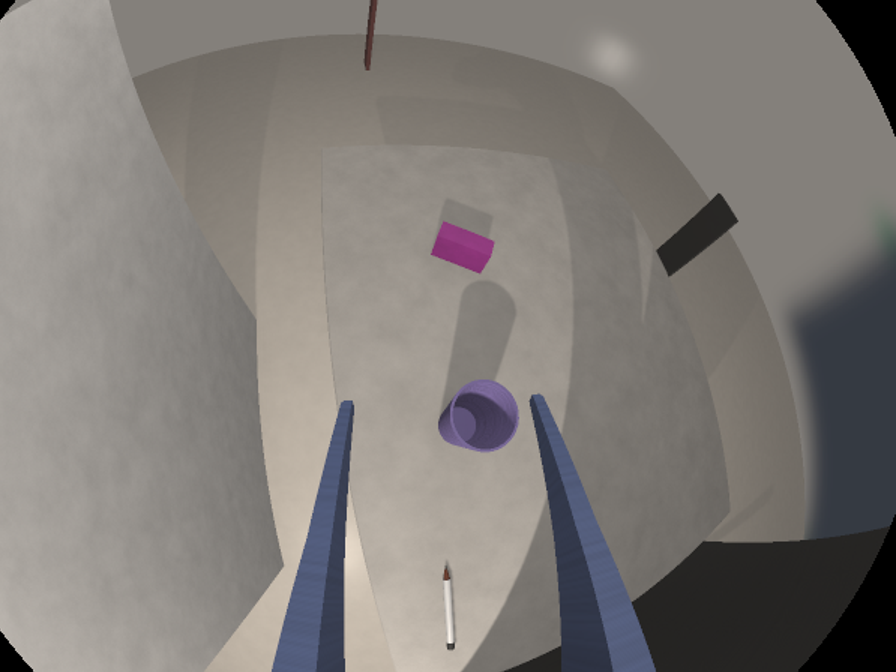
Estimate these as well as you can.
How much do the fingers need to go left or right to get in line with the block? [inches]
right 2.6
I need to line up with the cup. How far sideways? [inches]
right 3.0
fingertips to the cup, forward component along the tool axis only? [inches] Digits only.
5.9
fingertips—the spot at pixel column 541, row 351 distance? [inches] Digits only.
15.8
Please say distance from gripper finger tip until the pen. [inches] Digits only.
15.1
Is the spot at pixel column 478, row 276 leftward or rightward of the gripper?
right
